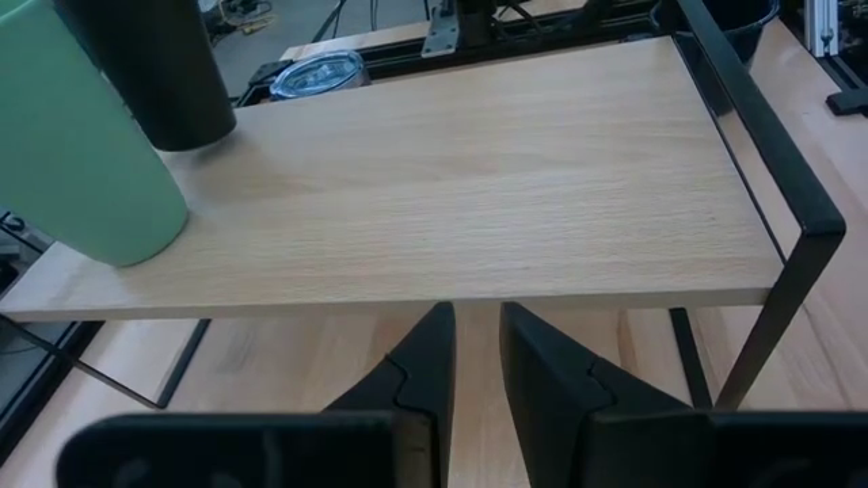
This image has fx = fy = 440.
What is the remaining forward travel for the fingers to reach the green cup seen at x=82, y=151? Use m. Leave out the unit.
0.108

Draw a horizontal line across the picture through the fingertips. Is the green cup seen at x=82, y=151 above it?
yes

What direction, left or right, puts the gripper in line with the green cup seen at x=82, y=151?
left

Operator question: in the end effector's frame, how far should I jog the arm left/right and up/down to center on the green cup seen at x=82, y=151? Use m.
0.176 to the left, 0.029 up

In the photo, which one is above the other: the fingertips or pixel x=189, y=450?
the fingertips

